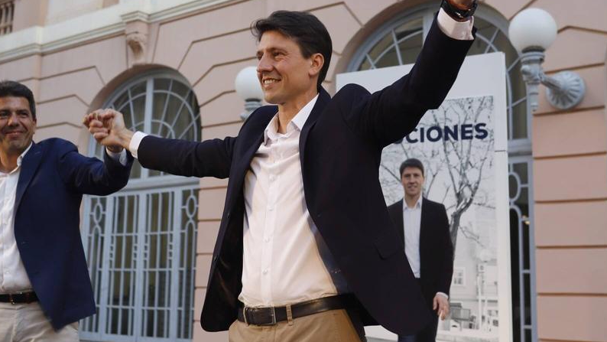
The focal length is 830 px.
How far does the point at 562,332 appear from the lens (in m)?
6.16

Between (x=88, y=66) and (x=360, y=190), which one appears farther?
(x=88, y=66)

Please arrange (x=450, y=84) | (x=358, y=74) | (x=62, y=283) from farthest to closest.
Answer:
1. (x=358, y=74)
2. (x=62, y=283)
3. (x=450, y=84)

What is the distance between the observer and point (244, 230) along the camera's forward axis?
248cm

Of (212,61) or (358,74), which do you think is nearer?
(358,74)

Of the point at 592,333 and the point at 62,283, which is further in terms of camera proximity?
the point at 592,333

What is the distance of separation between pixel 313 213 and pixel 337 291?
22 cm

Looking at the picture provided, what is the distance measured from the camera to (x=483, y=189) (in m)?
4.83

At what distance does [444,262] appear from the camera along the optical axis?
197 inches

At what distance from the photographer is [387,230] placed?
7.37ft

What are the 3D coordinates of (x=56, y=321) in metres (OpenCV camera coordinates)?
(-0.96, 0.59, 3.24)

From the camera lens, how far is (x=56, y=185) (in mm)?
3457

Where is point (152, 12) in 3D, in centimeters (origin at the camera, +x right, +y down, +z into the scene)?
(-176, -185, 959)

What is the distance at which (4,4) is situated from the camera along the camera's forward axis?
11.6 m

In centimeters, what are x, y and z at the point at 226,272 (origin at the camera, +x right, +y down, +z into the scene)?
(-23, 30, 249)

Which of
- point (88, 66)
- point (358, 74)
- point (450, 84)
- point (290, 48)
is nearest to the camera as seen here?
point (450, 84)

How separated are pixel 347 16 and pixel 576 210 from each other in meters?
2.89

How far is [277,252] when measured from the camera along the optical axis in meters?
2.31

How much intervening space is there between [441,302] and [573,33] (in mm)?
2701

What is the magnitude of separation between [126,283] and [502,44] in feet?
16.6

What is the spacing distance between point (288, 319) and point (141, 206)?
7590 millimetres

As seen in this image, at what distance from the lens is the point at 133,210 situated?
9.73m

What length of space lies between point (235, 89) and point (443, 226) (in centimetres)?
381
